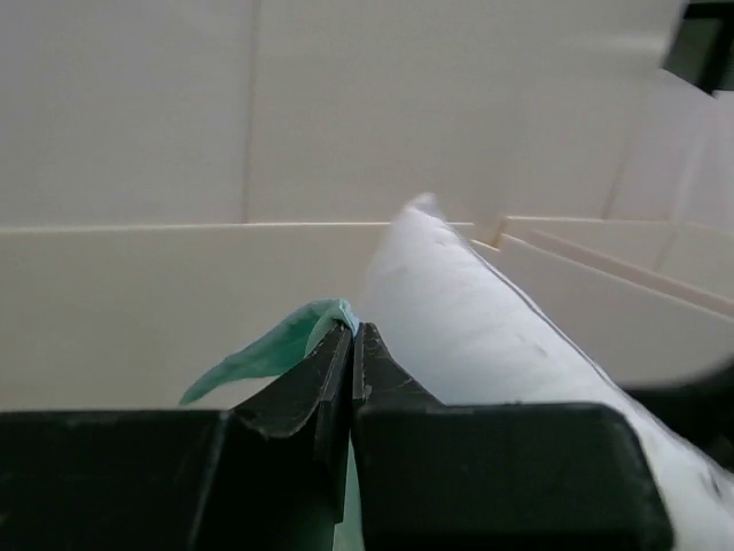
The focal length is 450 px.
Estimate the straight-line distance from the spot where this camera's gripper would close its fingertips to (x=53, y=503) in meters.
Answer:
0.121

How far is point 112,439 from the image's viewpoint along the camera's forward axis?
0.107 ft

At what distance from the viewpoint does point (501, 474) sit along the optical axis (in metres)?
0.031

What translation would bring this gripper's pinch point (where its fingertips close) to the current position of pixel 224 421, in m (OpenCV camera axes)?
(-0.005, -0.006, -0.115)

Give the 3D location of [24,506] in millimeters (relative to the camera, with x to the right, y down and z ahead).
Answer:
(-23, 15, 30)

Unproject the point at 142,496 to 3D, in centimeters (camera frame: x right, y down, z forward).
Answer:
(-1.5, 1.4, 3.0)

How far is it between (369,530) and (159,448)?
0.016 m

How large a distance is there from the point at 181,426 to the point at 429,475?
18 mm

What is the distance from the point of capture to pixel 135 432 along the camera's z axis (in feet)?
0.109

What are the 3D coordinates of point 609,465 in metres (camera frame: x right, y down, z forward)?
(0.017, 0.013, 0.032)

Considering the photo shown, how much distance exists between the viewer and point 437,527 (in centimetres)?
2.9

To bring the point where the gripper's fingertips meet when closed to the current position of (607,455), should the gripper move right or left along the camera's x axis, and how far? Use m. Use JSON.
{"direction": "right", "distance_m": 0.023}

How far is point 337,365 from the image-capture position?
0.103 meters

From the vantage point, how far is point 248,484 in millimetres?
39

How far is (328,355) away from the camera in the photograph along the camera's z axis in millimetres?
110

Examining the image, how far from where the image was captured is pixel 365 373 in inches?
3.81

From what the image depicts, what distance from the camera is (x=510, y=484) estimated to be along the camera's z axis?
3.0cm
